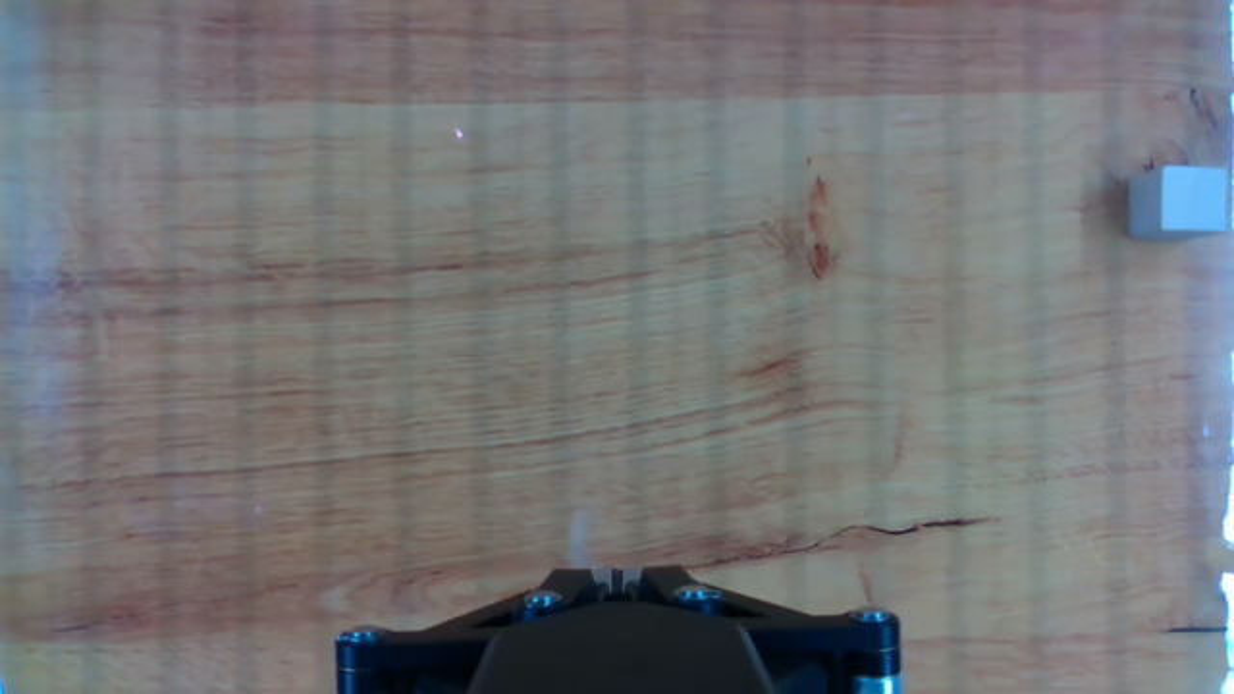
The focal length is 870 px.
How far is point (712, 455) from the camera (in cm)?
44.3
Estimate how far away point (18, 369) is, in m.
0.447
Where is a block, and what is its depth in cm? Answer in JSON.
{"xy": [1180, 193], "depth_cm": 41.0}
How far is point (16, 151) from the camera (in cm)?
44.8
